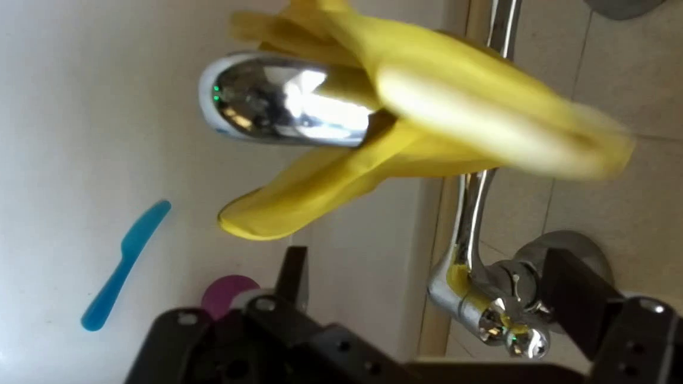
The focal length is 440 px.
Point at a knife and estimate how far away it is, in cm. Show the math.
Location: (129, 254)
Opposite edges: (86, 329), (160, 200)
Apparent size = √((160 - 86)² + (329 - 200)²) = 149 px
Real size ≈ 17.3 cm
Depth = focal length × real size / apparent size = 440 × 17.3 / 149 = 51.1 cm
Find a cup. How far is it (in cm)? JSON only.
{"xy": [224, 293], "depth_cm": 51.1}
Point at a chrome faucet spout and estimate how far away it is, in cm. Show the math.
Location: (291, 101)
Opposite edges: (198, 88), (371, 113)
Apparent size = √((371 - 198)² + (113 - 88)²) = 175 px
Real size ≈ 5.6 cm
Depth = focal length × real size / apparent size = 440 × 5.6 / 175 = 14.1 cm
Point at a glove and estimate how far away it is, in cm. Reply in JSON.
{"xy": [463, 112], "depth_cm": 13.2}
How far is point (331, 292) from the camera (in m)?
0.565
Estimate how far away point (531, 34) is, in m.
0.319
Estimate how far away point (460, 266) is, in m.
0.258
